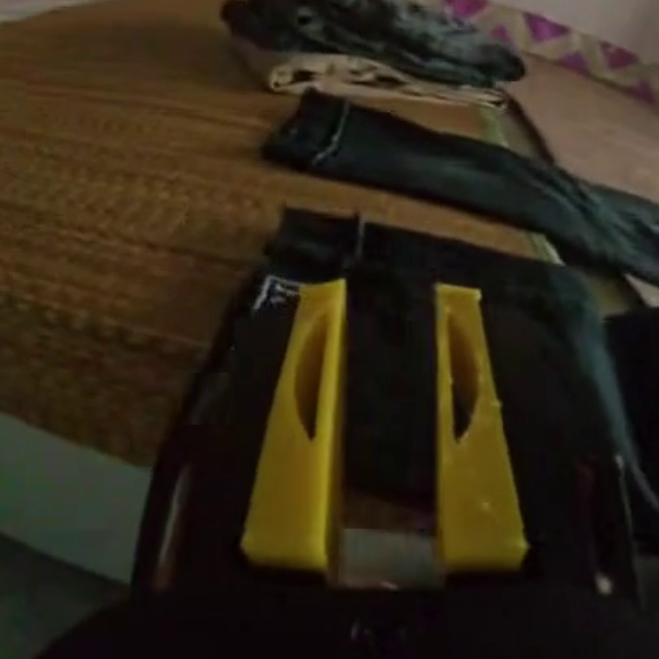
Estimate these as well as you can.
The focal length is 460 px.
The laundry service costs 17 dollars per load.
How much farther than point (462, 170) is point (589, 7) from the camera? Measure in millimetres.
Around 1018 millimetres.

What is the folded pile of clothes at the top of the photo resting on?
a brown woven mat

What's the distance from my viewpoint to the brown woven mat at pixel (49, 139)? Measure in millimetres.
Around 347 millimetres.

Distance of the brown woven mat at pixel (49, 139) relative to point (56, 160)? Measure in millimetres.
Around 50 millimetres.

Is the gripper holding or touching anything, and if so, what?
The gripper seems to be at the dark cloth in front of it, but it's too dark to tell if it is holding it.

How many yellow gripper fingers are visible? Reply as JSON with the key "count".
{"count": 2}

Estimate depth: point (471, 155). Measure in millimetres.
Around 449 millimetres.

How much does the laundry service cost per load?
The laundry service costs 17 dollars per load.

